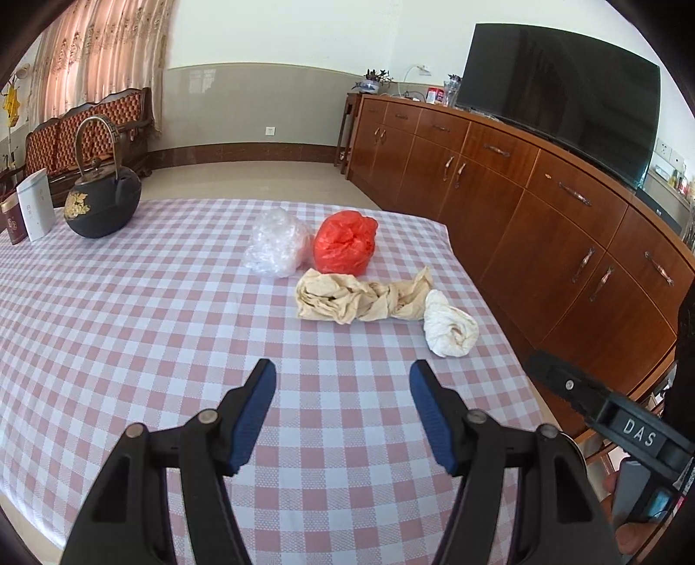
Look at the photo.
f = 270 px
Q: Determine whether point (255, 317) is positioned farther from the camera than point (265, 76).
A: nope
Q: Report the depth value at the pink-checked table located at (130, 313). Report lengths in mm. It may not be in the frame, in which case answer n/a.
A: Roughly 203 mm from the viewpoint.
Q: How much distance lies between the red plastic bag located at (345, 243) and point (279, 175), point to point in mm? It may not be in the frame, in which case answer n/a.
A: Somewhere around 1995 mm.
